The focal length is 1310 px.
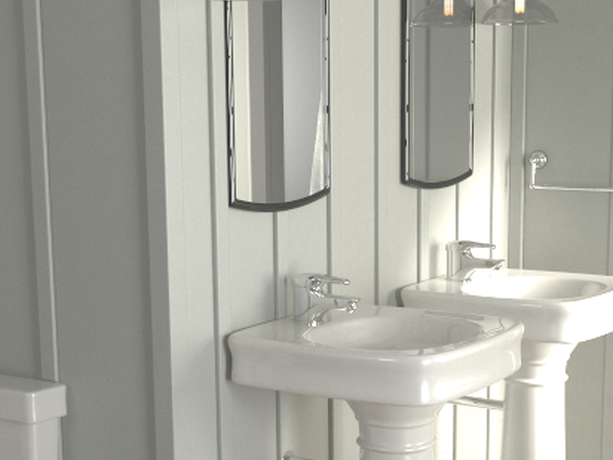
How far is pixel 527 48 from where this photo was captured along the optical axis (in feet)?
13.9

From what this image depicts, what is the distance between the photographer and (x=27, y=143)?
3.02 metres

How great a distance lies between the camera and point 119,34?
2.85 m

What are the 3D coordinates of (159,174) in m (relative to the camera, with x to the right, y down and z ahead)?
(-0.31, -0.12, 2.81)

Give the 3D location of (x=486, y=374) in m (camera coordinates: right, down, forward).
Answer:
(0.40, 0.32, 2.90)

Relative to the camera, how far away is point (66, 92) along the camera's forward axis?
294 cm

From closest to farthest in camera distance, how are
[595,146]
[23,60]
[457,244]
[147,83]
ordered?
[147,83] → [23,60] → [457,244] → [595,146]

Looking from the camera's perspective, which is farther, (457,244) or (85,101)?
(457,244)

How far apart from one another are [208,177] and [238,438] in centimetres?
63

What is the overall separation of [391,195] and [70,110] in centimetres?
104

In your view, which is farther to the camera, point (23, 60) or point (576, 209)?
point (576, 209)

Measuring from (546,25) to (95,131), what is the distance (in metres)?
1.81

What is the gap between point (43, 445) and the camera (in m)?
2.98

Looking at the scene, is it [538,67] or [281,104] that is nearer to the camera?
[281,104]

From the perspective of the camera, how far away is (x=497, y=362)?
296 centimetres

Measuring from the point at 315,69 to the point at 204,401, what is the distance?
34.3 inches

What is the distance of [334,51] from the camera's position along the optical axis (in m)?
3.33

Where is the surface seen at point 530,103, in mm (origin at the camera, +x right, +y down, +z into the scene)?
(719, -403, 4237)

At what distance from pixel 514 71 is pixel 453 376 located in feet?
5.59

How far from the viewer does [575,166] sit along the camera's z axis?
13.7 feet

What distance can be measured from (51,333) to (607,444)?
199 cm

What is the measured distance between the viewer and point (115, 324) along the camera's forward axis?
2935 millimetres

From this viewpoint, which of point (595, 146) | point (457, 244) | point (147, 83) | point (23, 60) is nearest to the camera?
point (147, 83)
